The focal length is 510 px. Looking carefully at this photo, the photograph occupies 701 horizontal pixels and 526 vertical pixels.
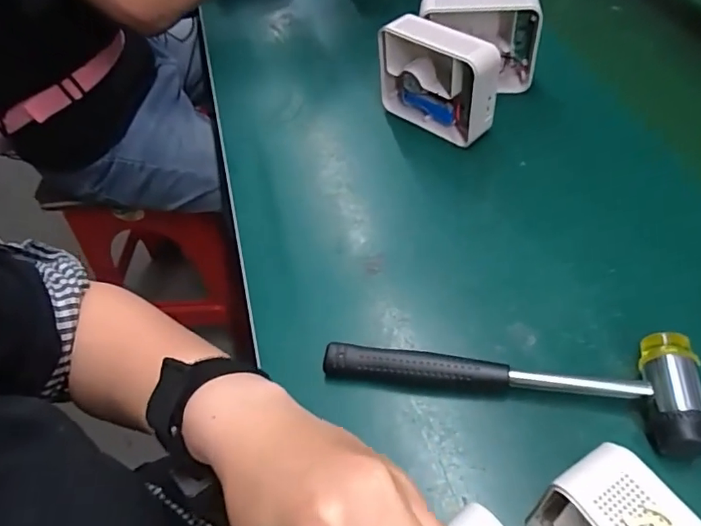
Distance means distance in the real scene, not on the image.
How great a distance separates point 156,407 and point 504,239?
13.01 inches

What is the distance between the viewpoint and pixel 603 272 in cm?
43.4

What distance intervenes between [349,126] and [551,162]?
225mm

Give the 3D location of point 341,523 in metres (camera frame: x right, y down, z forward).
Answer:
(-0.003, 0.085, 0.166)

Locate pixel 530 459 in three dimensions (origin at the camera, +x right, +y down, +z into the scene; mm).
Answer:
(120, 130, 333)

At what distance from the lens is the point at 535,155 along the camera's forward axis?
52.9 cm

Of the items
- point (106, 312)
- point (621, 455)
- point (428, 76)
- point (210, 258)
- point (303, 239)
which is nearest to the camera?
point (621, 455)

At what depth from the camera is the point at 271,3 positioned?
80.3 cm

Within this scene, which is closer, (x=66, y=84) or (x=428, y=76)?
(x=428, y=76)

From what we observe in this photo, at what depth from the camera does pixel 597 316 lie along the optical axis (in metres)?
0.40

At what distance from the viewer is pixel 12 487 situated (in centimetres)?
18.7

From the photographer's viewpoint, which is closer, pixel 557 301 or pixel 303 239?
pixel 557 301

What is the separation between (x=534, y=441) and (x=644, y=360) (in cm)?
9.6

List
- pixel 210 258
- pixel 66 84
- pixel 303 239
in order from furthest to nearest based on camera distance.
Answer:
1. pixel 210 258
2. pixel 66 84
3. pixel 303 239

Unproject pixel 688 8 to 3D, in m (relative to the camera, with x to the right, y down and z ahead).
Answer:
(0.478, -0.360, 0.715)

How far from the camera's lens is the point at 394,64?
548mm

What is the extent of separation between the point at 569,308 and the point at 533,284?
0.118 feet

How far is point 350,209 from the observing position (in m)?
0.51

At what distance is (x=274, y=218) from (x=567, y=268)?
0.895ft

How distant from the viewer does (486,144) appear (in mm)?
548

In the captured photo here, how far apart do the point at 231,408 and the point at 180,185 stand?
26.69 inches

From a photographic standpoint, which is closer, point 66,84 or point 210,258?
point 66,84

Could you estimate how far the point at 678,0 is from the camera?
2.437 feet
